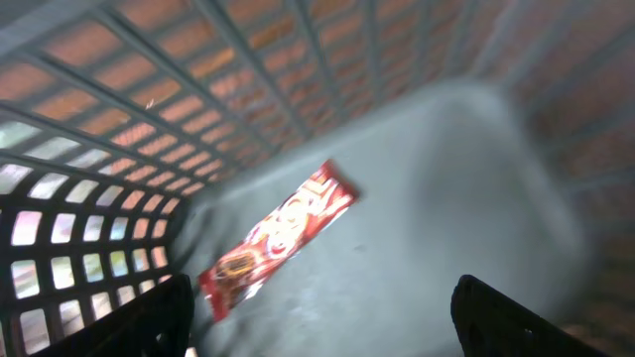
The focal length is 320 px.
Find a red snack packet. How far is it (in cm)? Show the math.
Position in the image: (230, 282)
Endpoints: (208, 301), (343, 179)
Size in pixels = sqrt((343 - 208)^2 + (301 - 179)^2) = 182 px
Physical size: about 16.8 cm
Depth = focal length * physical size / size in pixels = 320 * 16.8 / 182 = 29.5 cm
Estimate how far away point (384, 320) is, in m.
0.285
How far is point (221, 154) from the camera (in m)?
0.271
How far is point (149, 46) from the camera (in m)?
0.145
